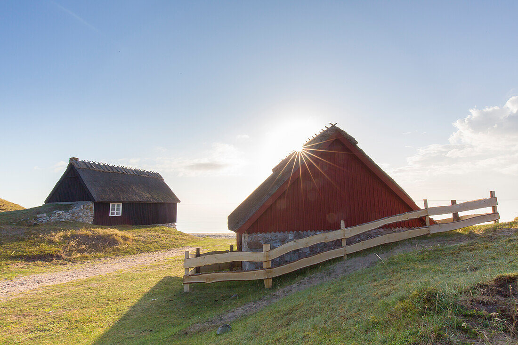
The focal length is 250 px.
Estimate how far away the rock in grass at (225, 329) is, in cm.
593.4
